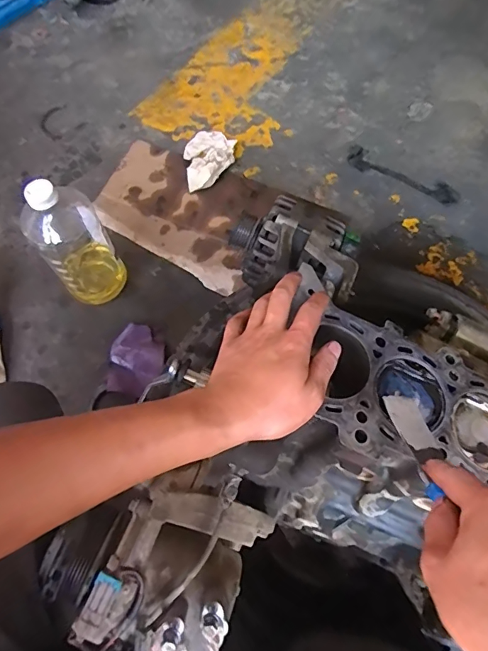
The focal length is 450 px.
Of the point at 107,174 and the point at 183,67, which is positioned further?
the point at 183,67

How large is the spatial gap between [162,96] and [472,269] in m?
0.78

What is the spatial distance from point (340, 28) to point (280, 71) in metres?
0.23

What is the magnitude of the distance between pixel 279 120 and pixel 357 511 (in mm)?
872

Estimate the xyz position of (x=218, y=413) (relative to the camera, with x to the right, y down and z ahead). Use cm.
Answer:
(-1.9, 6.6, 33.3)

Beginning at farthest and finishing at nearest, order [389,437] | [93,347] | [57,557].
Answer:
[93,347] > [57,557] > [389,437]

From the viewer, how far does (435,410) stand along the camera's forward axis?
421 millimetres

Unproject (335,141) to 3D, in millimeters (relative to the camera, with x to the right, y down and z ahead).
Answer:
(205, -411, 1003)

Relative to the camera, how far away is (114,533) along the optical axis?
0.47 metres

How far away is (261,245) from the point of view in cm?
56.4

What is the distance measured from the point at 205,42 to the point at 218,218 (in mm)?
518

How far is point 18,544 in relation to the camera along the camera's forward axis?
0.908ft

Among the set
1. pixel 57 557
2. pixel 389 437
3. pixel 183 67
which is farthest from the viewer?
pixel 183 67

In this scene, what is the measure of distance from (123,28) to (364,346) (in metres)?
1.14

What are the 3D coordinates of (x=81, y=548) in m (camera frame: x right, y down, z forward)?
(-0.164, 0.226, 0.454)

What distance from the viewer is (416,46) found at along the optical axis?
112.9 centimetres

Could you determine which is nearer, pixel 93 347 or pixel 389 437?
pixel 389 437

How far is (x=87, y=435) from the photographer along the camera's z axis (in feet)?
0.96

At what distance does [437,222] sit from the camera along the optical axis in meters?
0.92

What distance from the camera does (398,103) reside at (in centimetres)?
105.6

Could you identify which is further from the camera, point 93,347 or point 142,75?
point 142,75

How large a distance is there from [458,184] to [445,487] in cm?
83.6

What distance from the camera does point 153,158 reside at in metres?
0.97
